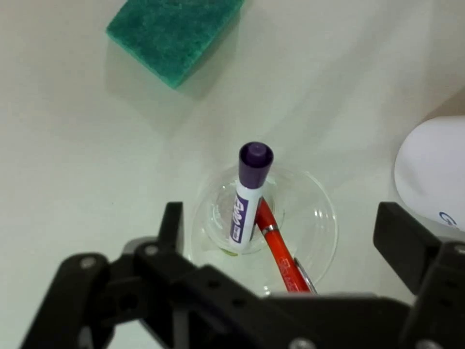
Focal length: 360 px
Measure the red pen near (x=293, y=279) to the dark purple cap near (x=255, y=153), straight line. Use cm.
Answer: About 9.3cm
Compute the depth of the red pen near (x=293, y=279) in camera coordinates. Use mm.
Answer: About 227mm
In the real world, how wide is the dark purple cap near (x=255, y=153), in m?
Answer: About 0.016m
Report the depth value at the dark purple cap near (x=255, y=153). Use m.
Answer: About 0.186m
